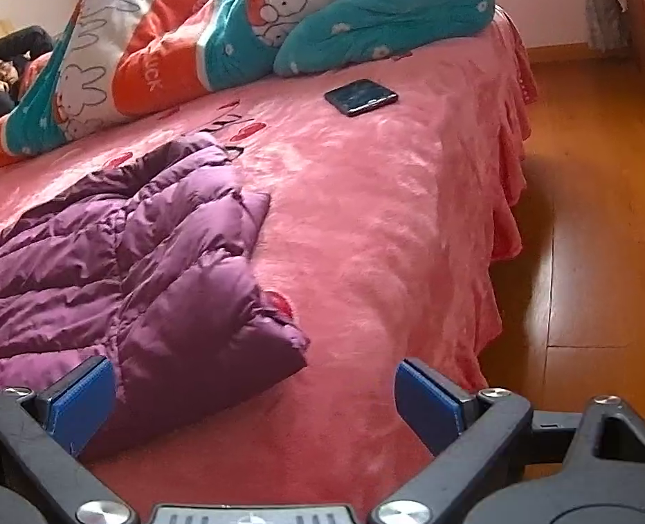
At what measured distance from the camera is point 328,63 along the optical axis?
0.826 m

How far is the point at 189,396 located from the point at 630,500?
0.746 feet

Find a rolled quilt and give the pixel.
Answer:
[230,10]

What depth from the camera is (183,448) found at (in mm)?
254

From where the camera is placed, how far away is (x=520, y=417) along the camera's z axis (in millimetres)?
89

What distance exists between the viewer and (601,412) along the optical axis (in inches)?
3.30

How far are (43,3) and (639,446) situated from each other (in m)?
2.587

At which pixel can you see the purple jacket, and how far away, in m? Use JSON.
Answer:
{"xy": [92, 287], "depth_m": 0.330}

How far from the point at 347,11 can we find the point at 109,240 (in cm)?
61.3

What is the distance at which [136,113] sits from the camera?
1.007 meters

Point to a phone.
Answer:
[362,97]

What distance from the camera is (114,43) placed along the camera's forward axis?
1.042 meters

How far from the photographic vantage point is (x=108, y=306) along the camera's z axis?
1.000ft

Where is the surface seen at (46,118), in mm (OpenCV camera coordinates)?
(-677, -359, 1118)

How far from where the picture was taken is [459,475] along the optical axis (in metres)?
0.071

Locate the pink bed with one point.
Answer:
(376, 190)

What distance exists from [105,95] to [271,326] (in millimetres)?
971

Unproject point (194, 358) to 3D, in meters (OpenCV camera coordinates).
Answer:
(-0.064, 0.048, 0.252)
